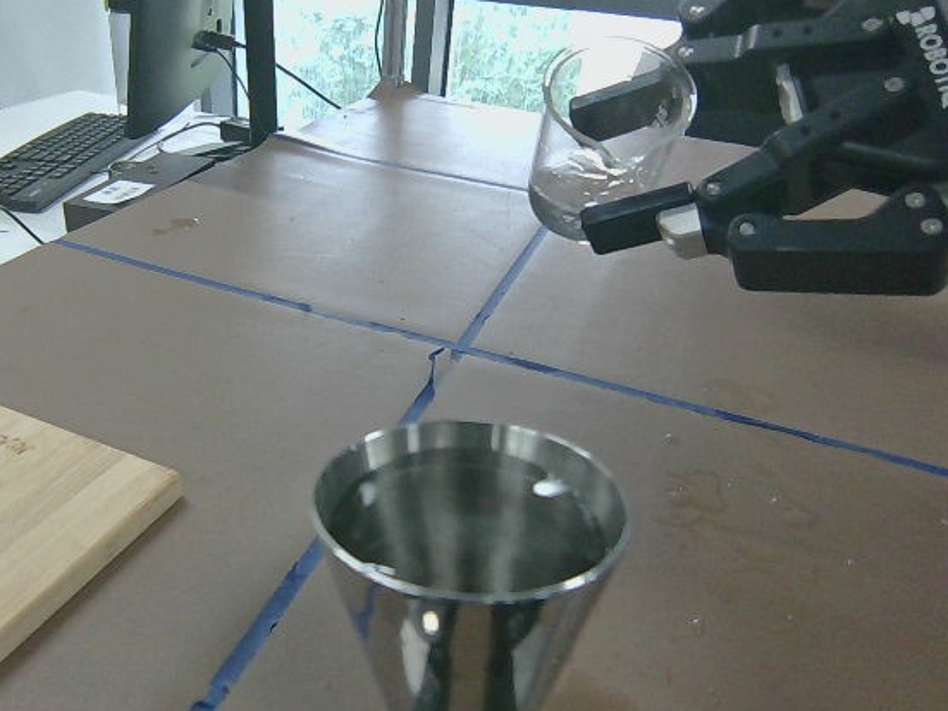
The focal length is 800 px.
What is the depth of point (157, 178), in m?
1.016
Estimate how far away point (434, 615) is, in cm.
10.3
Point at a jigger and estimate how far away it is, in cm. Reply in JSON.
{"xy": [472, 534], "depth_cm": 14.0}
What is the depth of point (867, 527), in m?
0.465
